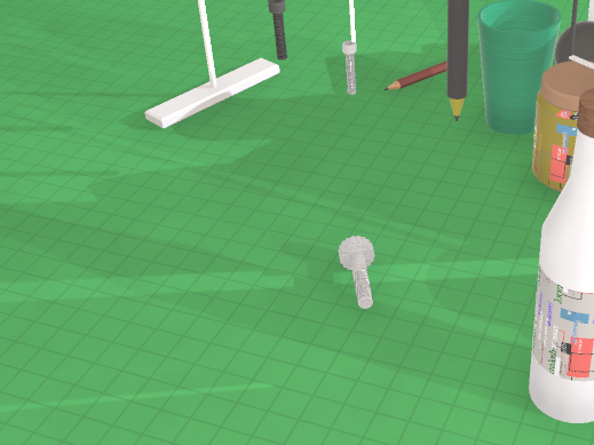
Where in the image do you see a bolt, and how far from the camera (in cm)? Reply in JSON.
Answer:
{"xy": [278, 25], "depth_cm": 92.1}

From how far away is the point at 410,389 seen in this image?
68.4 cm

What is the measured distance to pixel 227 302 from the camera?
0.780 metres

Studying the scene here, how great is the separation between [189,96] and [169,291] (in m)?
0.307

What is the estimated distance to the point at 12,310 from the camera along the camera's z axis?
795 mm

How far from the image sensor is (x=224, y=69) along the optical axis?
1.112 meters

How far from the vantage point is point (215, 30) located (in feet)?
3.934

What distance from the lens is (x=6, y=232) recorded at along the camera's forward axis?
884mm

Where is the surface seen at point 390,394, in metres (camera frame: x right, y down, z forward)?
(0.066, 0.121, 0.683)

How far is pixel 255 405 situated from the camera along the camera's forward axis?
0.686 metres

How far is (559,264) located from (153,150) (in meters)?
0.510

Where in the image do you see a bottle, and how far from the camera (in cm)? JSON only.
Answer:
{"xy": [587, 269], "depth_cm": 56.8}

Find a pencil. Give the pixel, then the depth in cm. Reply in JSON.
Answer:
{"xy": [418, 76], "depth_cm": 104.7}

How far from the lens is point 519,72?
2.959 ft

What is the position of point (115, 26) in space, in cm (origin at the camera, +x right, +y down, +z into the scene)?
(-22.5, -24.2, 122.8)
